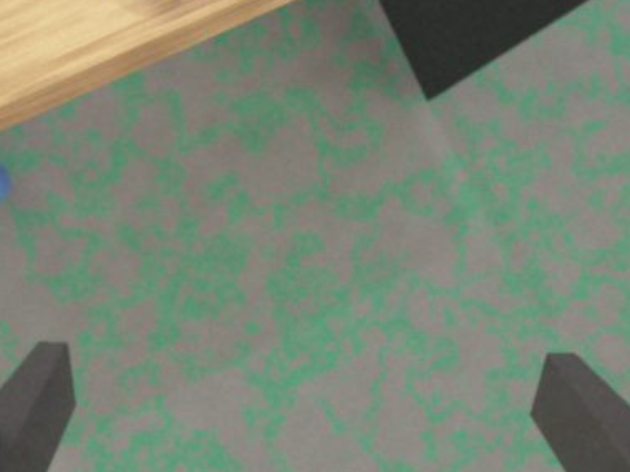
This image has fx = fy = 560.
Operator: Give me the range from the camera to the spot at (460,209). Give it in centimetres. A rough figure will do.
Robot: 121
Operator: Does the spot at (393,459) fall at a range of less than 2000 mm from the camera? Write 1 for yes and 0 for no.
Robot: 1
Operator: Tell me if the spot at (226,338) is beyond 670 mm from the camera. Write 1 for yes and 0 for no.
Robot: 1
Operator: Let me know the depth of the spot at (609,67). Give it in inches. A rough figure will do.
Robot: 50
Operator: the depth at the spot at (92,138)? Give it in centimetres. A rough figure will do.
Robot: 108
